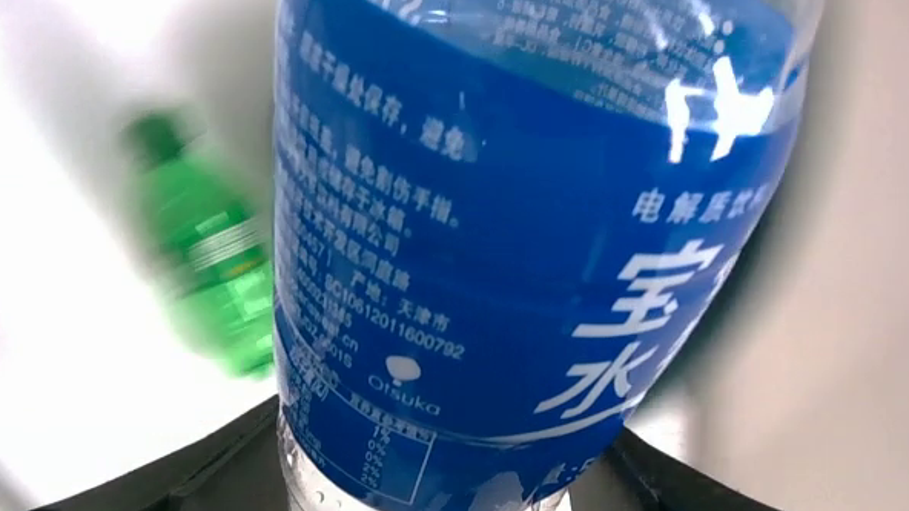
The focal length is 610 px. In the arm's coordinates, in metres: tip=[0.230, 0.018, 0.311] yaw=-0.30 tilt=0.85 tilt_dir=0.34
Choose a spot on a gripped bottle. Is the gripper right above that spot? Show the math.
Gripped bottle: pixel (512, 243)
Going straight down, the gripper lands at: (113, 220)
Error right in the image ≈ -0.035 m (measured in the arm's xy plane; from this camera angle, the point appears right of the landing spot)
Error up in the image ≈ 0.059 m (measured in the arm's xy plane; from this camera angle, the point appears below the landing spot)
Image right, in the arm's axes = (cos(yaw), sin(yaw)) = (cos(-0.30), sin(-0.30)) = (0.955, -0.296)
Image up, in the arm's axes = (-sin(yaw), cos(yaw)) = (0.296, 0.955)
Move = error right × image right + error up × image up = -0.035 × (0.955, -0.296) + 0.059 × (0.296, 0.955) = (-0.016, 0.067) m
Goal = tip + move = (0.230, 0.018) + (-0.016, 0.067) = (0.214, 0.085) m
Length of the move = √((-0.016)² + 0.067²) = 0.069 m
Lined up (within 0.02 m)? 0.069 ≥ 0.02, so no
